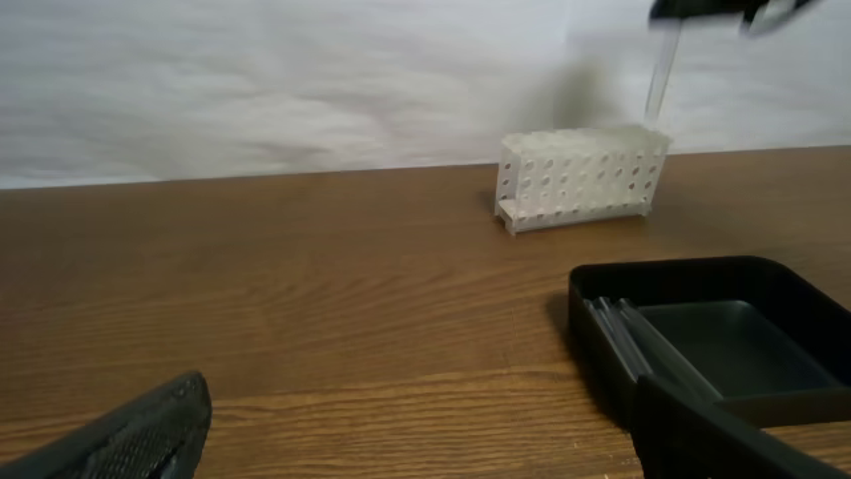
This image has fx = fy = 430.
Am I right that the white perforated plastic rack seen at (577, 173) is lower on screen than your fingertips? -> No.
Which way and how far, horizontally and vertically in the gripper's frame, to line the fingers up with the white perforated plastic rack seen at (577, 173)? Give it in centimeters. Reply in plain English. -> The sideways and vertical offset from the gripper's axis to the white perforated plastic rack seen at (577, 173) is 14.8 centimeters to the right and 6.8 centimeters down.
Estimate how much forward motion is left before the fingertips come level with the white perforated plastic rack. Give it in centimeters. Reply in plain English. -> Along where the gripper points, the separation between its tips and the white perforated plastic rack is 38.3 centimeters.
